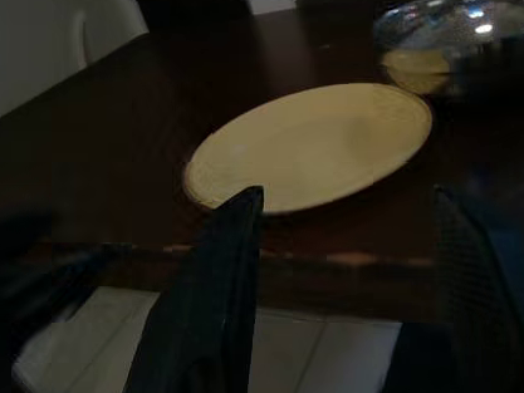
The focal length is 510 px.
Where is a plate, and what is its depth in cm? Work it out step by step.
Position in the image: (313, 147)
Edges: (183, 184), (431, 114)
Size in pixels = sqrt((431 - 183)**2 + (184 - 114)**2) = 258 px
True size ~ 20.1 cm
Distance = focal length * true size / size in pixels = 510 * 20.1 / 258 = 39.7 cm
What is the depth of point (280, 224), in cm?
34.3
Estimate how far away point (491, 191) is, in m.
0.315
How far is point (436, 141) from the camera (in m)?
0.378
